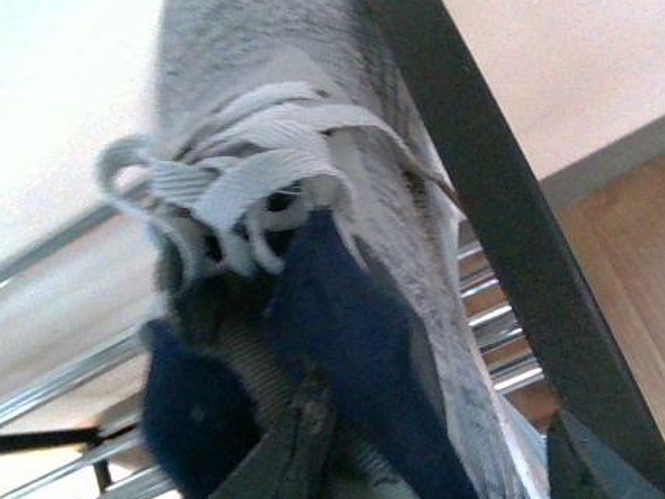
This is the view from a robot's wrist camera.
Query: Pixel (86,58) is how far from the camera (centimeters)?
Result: Around 22.3 centimeters.
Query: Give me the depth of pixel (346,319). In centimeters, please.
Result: That's 10.2 centimeters.
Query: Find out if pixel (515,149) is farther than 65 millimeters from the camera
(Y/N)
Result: Y
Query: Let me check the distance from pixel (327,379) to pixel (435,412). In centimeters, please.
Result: Approximately 1.9 centimeters.
